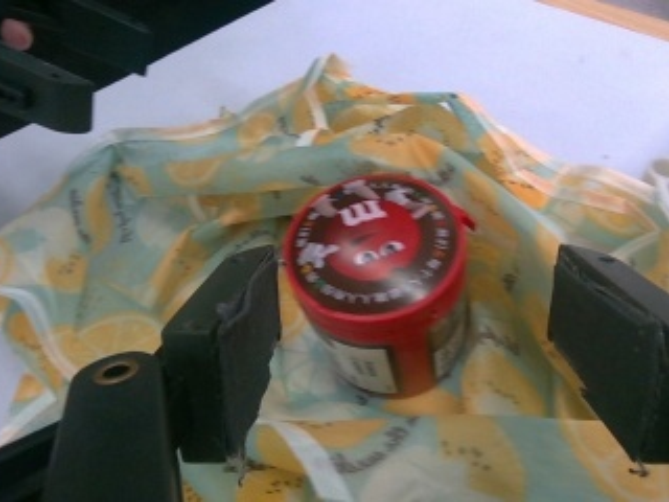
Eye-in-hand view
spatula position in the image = Not in this picture
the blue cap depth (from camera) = No blue cap in view
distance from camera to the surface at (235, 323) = 7.6 centimeters
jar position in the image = (379, 283)
